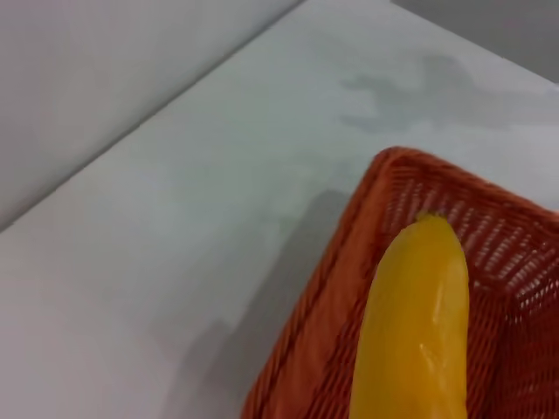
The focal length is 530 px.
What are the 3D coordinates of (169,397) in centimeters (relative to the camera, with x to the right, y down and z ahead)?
(-7.4, 13.2, 37.9)

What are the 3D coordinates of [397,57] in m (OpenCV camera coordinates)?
(0.163, -0.203, 0.703)

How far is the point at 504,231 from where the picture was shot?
0.444 metres

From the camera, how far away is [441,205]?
0.452 meters

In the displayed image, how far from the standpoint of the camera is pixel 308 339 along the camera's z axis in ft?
1.093

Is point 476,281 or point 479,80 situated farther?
point 479,80

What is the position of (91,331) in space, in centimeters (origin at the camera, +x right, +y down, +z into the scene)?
(-13.6, 8.9, 40.0)

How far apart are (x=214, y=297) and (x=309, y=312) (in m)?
0.125

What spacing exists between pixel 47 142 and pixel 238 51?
272mm

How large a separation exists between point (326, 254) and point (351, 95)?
1.069ft

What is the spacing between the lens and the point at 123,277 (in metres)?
0.433

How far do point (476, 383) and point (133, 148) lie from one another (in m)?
0.368

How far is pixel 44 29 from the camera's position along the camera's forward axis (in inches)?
15.71

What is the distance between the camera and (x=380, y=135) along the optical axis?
599 millimetres

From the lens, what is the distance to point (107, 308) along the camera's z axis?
1.358 ft

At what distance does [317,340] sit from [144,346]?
0.133 metres

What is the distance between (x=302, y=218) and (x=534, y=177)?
0.939 ft

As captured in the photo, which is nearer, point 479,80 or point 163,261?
point 163,261

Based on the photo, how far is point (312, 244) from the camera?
1.598 ft

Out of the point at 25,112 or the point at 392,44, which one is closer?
the point at 25,112

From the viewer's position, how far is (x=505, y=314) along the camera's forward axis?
0.462 m
